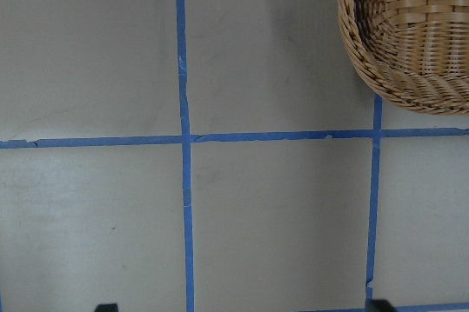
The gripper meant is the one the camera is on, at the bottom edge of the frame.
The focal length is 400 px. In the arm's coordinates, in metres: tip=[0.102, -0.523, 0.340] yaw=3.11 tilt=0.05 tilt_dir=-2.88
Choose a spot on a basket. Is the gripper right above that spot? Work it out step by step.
Basket: pixel (413, 12)
Where the gripper would land: (207, 185)
Error right in the picture ≈ 0.241 m
Error up in the picture ≈ 0.199 m
Picture right, in the arm's axes = (cos(yaw), sin(yaw)) = (cos(3.11), sin(3.11)) = (-1.000, 0.032)
Picture up, in the arm's axes = (-sin(yaw), cos(yaw)) = (-0.032, -1.000)
Move = error right × picture right + error up × picture up = 0.241 × (-1.000, 0.032) + 0.199 × (-0.032, -1.000) = (-0.247, -0.191) m
New position = tip + move = (0.102, -0.523) + (-0.247, -0.191) = (-0.145, -0.714) m
Distance to move = √((-0.247)² + (-0.191)²) = 0.312 m
Lined up (within 0.02 m)? 0.312 ≥ 0.02, so no
